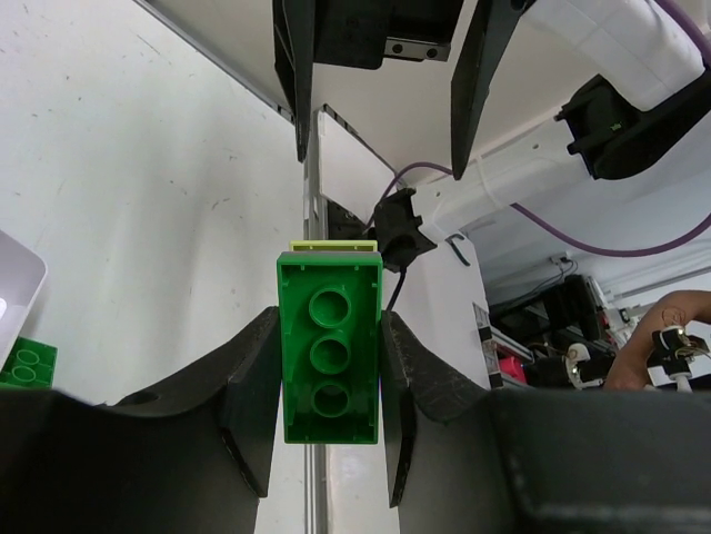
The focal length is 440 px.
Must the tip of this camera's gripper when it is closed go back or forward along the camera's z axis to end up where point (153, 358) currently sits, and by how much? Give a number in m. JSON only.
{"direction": "forward", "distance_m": 0.225}

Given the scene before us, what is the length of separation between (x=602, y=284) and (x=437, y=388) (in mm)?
3285

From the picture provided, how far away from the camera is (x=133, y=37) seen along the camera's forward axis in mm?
497

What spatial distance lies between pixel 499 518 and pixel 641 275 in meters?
3.401

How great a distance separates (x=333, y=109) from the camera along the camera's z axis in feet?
2.605

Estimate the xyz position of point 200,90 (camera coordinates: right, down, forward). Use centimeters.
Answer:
(-18.7, -23.0, 55.2)

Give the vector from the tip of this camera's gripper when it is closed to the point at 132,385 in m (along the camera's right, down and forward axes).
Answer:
(-0.169, 0.076, 0.203)

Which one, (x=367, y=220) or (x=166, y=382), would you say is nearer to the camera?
(x=166, y=382)

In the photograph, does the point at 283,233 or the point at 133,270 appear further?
the point at 283,233

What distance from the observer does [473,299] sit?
103.4 centimetres

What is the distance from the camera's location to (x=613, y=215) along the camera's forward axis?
1.323 metres

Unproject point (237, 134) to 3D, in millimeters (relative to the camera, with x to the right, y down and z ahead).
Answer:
(-146, -181, 576)

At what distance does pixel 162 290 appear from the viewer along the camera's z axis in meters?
0.406

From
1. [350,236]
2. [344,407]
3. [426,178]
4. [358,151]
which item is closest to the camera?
[344,407]

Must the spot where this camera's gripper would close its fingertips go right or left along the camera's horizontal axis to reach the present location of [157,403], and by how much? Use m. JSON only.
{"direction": "left", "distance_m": 0.025}

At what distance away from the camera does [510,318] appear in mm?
2550

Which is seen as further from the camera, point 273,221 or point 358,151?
point 358,151

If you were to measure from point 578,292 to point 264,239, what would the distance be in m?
2.212

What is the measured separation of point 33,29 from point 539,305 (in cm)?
264.1

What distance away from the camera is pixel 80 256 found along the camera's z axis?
1.177ft

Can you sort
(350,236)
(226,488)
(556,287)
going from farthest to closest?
(556,287) > (350,236) > (226,488)

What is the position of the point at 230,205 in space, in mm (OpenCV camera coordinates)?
(-139, -78, 518)

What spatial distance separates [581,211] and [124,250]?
1.246 metres

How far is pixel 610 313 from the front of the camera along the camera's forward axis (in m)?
2.558

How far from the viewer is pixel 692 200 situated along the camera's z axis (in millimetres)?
1350

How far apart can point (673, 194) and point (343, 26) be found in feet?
4.810

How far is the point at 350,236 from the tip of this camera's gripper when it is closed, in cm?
53.6
